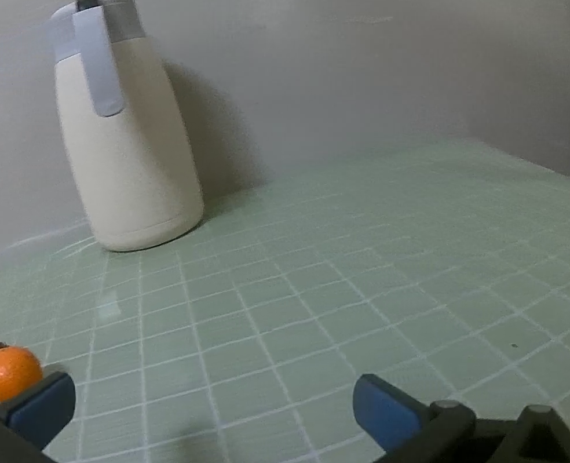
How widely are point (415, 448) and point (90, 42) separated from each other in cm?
37.1

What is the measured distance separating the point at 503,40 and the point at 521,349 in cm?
62.2

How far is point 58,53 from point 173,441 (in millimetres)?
377

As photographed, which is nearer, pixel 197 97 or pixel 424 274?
pixel 424 274

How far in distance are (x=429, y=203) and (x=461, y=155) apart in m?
0.20

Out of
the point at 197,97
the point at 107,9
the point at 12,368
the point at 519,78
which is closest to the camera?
the point at 12,368

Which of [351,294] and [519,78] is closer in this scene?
[351,294]

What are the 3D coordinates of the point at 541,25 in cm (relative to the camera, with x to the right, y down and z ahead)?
(49.3, -39.0, 63.4)

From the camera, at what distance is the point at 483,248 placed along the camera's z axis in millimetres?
315

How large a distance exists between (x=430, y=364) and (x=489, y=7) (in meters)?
0.65

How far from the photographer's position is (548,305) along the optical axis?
23.3 centimetres

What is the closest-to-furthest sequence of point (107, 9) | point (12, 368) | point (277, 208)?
point (12, 368) → point (107, 9) → point (277, 208)

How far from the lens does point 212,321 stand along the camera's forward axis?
0.28 m

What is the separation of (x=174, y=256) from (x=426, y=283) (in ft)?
0.76

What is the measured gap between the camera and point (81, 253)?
0.45m

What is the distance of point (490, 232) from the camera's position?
338mm

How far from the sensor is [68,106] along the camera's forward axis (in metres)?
0.37

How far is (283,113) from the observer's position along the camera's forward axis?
55.8cm

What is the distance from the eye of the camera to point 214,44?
50.6 centimetres

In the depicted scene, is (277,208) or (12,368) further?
(277,208)

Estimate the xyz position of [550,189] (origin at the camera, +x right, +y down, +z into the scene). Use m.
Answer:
(0.296, -0.053, 0.411)

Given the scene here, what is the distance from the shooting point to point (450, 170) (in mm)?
508

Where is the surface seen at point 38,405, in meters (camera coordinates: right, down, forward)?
(-0.064, 0.045, 0.093)
